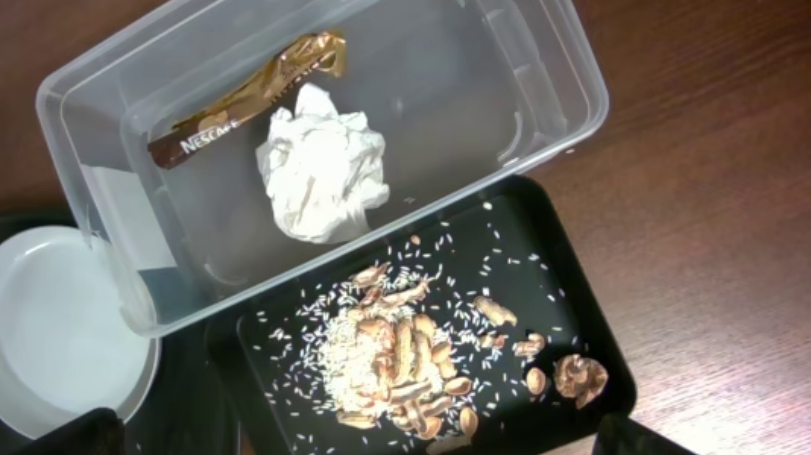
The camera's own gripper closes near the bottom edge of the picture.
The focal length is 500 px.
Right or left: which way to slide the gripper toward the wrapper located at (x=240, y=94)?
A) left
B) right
A
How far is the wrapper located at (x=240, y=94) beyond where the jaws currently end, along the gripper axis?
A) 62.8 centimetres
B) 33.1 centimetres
B
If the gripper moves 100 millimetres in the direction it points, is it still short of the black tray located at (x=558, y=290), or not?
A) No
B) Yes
B
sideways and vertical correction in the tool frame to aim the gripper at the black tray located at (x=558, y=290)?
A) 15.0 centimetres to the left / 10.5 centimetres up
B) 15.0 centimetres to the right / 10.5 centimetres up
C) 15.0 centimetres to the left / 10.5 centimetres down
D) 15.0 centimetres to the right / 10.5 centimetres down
D
